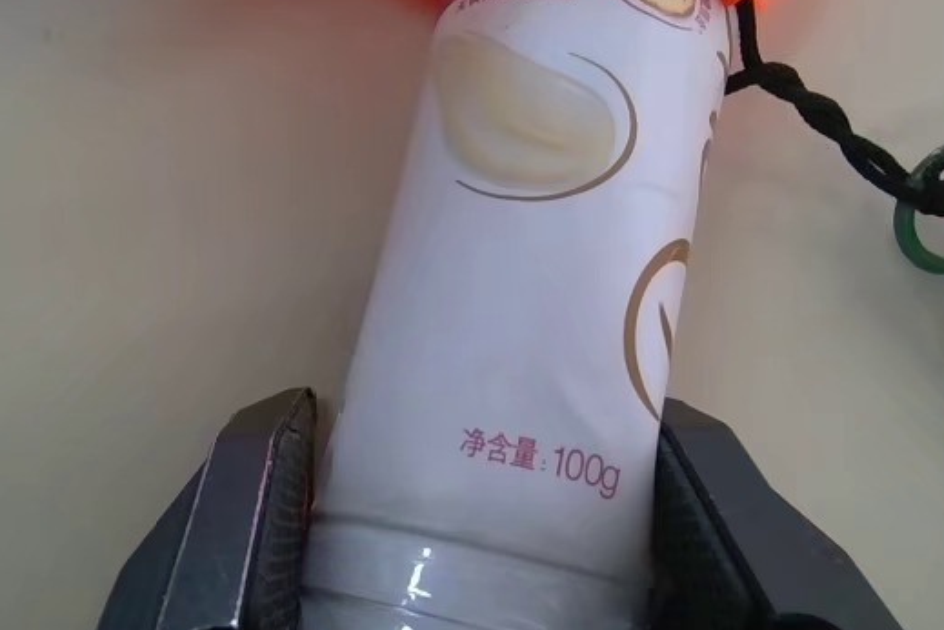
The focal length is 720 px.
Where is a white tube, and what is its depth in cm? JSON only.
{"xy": [481, 539], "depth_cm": 7.2}
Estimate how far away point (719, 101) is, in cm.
9.9
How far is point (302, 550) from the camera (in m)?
0.080
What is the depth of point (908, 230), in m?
0.125
